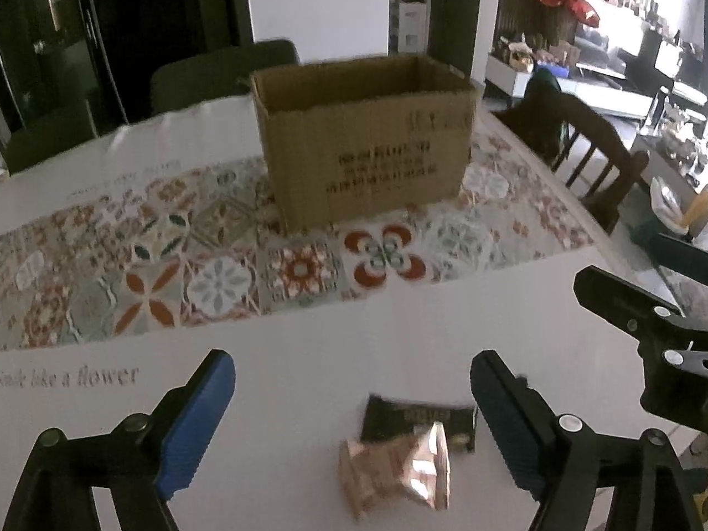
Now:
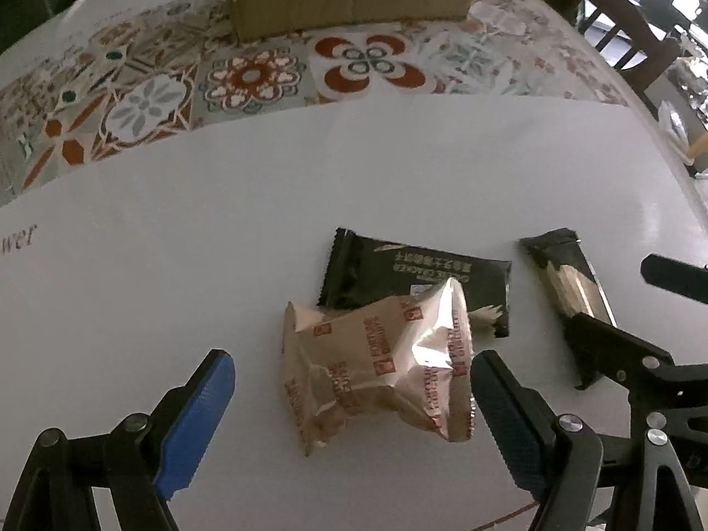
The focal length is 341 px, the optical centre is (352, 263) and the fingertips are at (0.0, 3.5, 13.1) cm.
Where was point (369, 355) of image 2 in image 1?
[390, 466]
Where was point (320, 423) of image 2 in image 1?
[364, 502]
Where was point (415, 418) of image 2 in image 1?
[417, 499]
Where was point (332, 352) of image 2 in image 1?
[370, 466]
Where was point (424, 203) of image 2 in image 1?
[423, 373]
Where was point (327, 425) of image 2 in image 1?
[368, 503]
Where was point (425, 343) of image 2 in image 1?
[421, 459]
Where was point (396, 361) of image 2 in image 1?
[404, 470]
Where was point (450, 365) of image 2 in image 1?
[434, 471]
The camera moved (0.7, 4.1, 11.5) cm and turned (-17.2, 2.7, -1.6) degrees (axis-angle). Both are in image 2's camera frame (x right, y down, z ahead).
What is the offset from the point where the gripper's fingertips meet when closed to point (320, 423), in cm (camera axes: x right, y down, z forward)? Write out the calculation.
In image 1: (364, 502)
Lens distortion: too large to triangulate
Estimated depth ≈ 11.8 cm
Right of the camera ≈ -1.2 cm
Down from the camera ≈ 6.0 cm
From the fingertips = (right, down, depth) - fingertips = (-1.2, 6.0, 11.8) - (0.0, 3.5, 13.1) = (-1.2, 2.5, -1.3) cm
Is that point where the fingertips would close? no
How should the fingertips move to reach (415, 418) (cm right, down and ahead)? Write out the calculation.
In image 1: (417, 499)
Lens distortion: too large to triangulate
Estimated depth ≈ 11.2 cm
Right of the camera ≈ 2.3 cm
Down from the camera ≈ 5.6 cm
From the fingertips = (right, down, depth) - fingertips = (2.3, 5.6, 11.2) - (0.0, 3.5, 13.1) = (2.3, 2.1, -1.9) cm
Is that point where the fingertips would close? maybe
